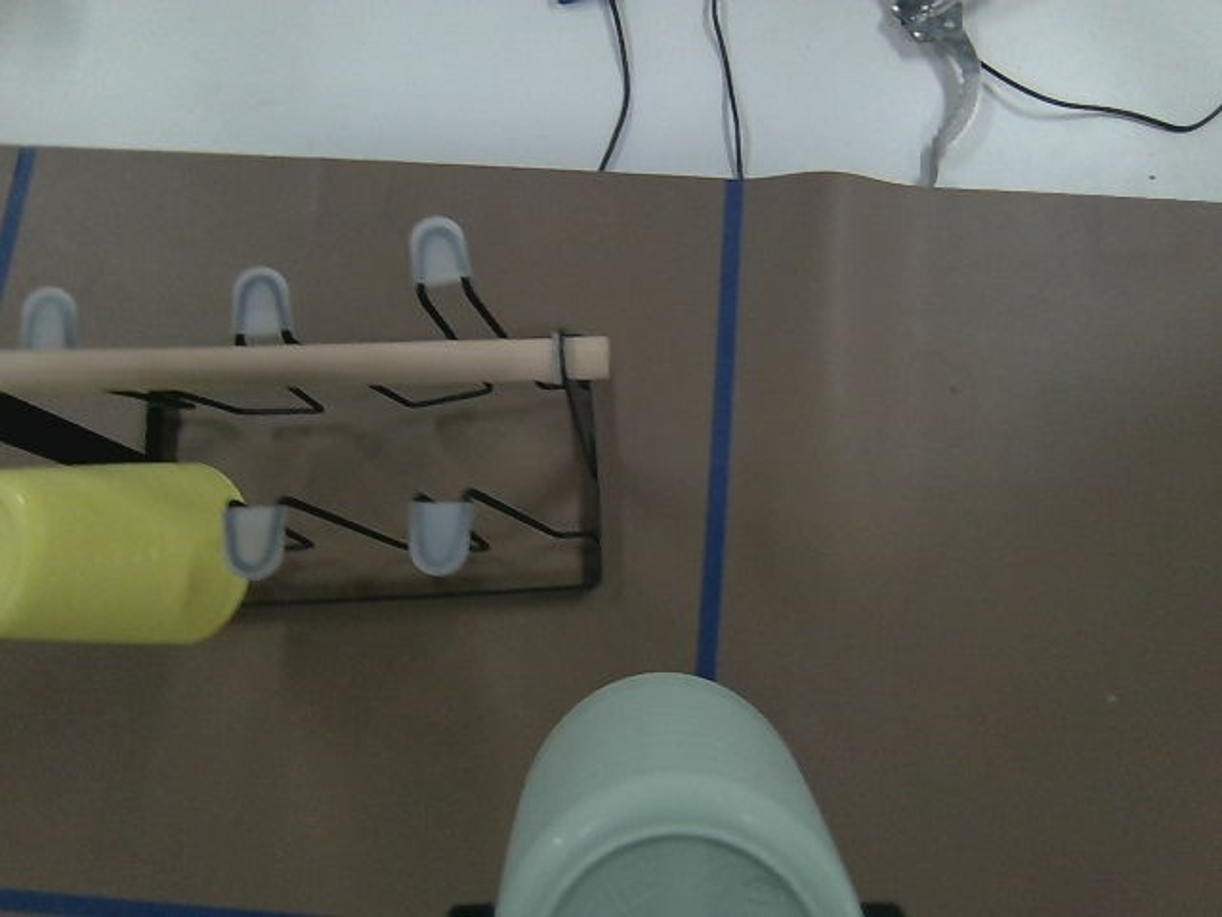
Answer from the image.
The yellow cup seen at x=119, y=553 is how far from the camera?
30.7 cm.
